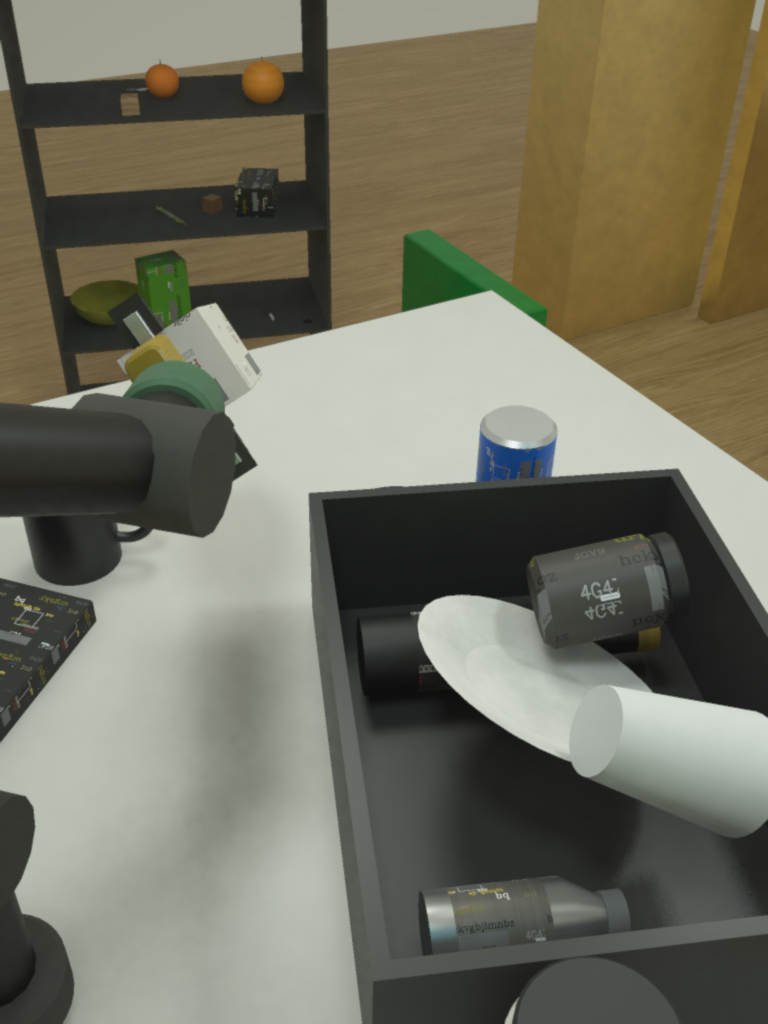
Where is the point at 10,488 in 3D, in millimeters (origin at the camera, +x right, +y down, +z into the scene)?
(-142, -9, 405)

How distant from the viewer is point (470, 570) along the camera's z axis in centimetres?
88.7

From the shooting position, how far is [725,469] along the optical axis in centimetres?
107.4

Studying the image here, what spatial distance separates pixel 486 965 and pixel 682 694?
1.189 ft

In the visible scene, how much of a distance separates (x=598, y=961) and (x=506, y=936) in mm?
115

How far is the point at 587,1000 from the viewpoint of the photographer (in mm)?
489

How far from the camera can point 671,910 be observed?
67.7cm

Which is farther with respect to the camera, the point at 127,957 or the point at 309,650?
the point at 309,650

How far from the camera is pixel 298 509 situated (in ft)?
3.313

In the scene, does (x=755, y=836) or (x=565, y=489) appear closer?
(x=755, y=836)

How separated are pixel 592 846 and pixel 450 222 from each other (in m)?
3.024

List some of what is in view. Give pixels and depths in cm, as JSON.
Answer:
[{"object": "bottle", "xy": [516, 914], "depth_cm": 61.6}, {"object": "jar", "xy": [608, 589], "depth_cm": 73.4}]

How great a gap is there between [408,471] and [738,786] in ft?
1.747

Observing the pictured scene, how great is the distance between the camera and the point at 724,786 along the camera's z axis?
59.7 centimetres

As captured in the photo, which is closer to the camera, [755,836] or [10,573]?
[755,836]

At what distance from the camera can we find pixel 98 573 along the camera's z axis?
3.024 ft

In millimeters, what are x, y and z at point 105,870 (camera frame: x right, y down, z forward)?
(-182, 234, 697)

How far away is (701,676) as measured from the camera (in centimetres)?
82.2
